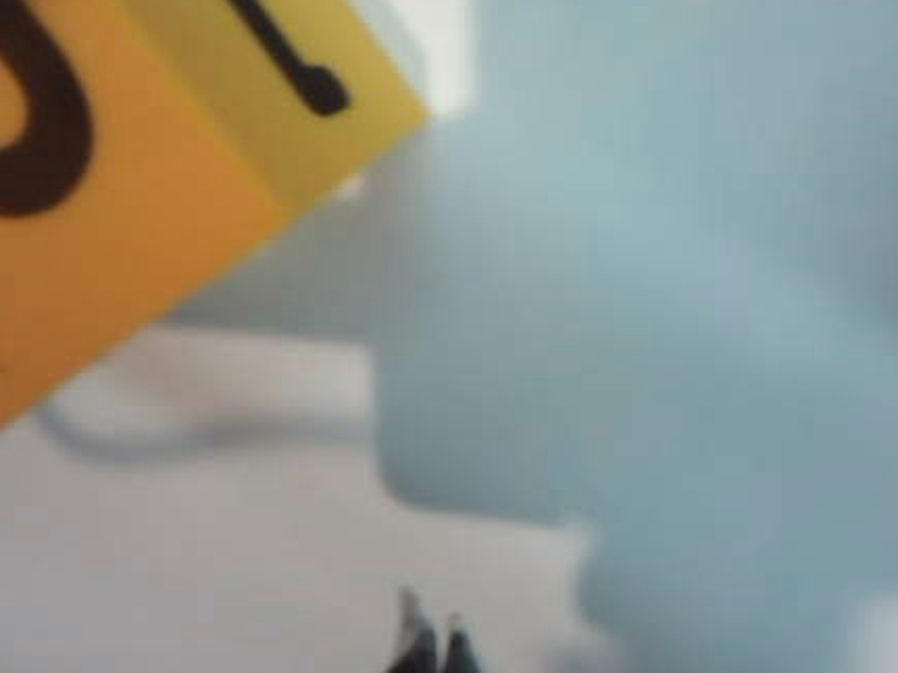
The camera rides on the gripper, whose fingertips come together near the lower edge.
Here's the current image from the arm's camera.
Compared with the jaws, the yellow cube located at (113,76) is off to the left.
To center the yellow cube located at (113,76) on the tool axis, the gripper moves 3.0 cm left and 5.2 cm up.
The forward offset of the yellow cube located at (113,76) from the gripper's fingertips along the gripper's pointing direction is 2.2 cm.
